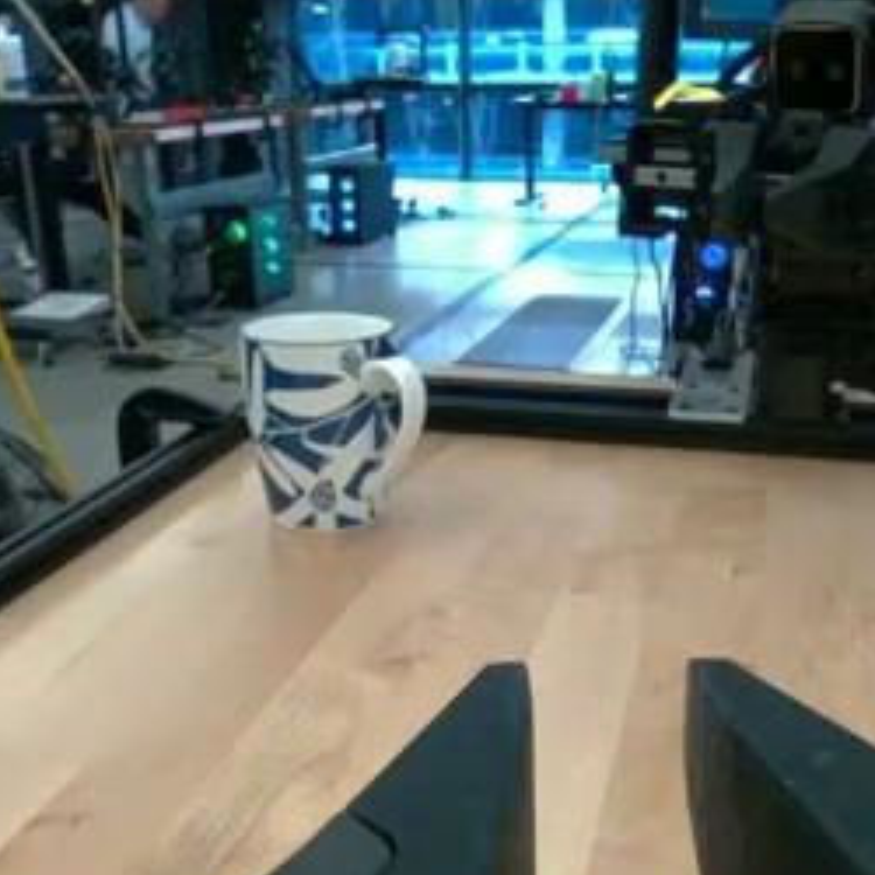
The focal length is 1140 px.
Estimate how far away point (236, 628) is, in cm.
51.8
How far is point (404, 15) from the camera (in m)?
4.729
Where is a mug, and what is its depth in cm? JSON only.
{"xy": [334, 393], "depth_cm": 59.2}
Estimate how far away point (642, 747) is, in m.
0.425
